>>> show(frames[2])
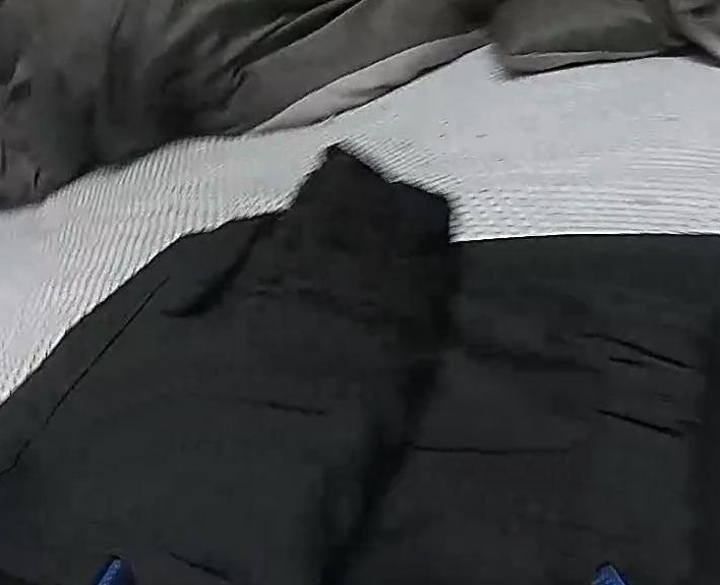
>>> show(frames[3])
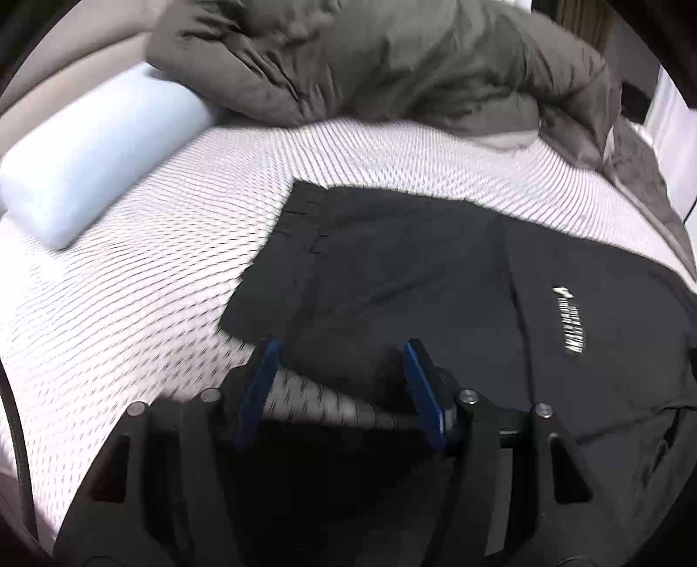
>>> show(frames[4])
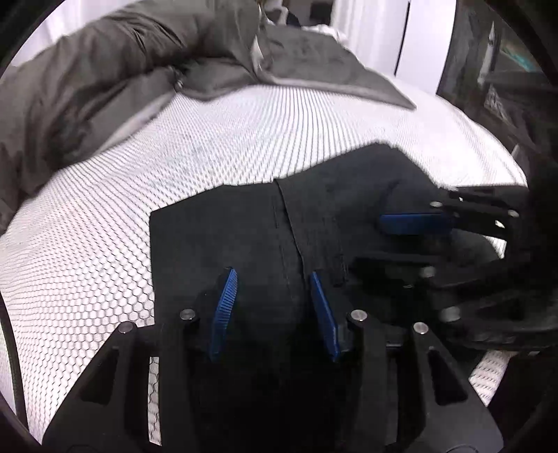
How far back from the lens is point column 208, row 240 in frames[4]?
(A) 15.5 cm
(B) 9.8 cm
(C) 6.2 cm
A
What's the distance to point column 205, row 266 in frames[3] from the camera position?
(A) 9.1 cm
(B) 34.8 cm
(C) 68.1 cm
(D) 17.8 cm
D
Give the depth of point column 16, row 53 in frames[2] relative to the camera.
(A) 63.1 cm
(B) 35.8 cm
A
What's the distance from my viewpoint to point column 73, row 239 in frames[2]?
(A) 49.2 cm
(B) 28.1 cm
A
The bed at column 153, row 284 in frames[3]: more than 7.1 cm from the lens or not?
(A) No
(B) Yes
B
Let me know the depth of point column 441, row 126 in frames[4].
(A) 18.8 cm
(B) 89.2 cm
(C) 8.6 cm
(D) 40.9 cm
D
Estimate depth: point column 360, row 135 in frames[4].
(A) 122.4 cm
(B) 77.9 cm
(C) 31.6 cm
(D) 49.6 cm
C
